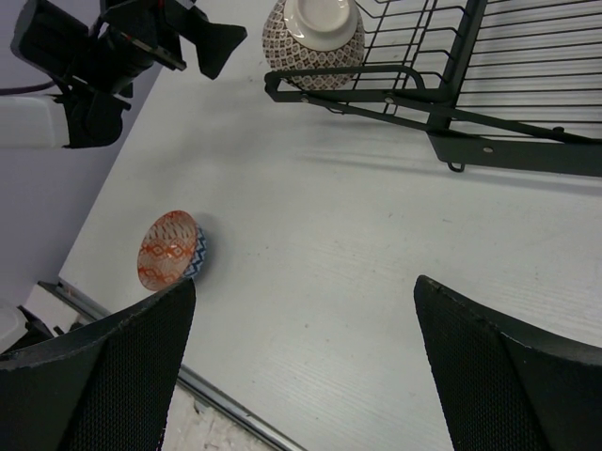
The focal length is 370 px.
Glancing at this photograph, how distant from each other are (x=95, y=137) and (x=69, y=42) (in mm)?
105

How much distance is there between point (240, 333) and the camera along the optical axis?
1.540ft

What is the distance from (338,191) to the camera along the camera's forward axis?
1.541ft

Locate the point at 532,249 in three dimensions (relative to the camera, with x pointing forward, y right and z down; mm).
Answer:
(340, 208, 17)

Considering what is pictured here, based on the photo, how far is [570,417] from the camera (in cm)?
6.1

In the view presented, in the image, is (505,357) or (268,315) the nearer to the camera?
(505,357)

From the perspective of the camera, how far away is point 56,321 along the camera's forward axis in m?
0.67

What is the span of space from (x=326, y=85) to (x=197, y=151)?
331 millimetres

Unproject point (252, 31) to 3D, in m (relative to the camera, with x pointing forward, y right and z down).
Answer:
(0.689, -0.105, -0.375)

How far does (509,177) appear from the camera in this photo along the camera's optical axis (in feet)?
1.22

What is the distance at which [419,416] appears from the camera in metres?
0.34

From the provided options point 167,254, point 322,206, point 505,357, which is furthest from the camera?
point 167,254

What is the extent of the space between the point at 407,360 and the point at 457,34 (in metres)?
0.30

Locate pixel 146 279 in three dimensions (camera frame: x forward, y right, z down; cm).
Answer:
(52.3, -23.0, 6.8)

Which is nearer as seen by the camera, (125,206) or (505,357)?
(505,357)

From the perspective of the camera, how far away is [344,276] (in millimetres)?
425

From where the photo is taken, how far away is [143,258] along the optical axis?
0.55m

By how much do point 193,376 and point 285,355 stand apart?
0.14 m

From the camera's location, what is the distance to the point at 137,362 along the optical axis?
0.10 meters

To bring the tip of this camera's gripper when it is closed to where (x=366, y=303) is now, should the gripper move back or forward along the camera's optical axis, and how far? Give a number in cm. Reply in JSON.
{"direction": "forward", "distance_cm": 25.2}

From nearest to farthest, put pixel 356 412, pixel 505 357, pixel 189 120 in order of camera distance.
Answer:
pixel 505 357 < pixel 356 412 < pixel 189 120

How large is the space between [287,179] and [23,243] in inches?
22.71

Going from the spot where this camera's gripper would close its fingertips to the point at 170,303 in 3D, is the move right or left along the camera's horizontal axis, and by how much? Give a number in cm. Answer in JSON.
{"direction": "left", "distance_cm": 4.4}

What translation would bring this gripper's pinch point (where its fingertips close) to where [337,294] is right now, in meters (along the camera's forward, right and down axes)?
(0.273, 0.034, 0.054)

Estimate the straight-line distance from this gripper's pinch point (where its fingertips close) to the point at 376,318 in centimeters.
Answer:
26.2

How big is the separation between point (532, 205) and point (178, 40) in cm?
43.4

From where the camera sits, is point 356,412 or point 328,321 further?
point 328,321
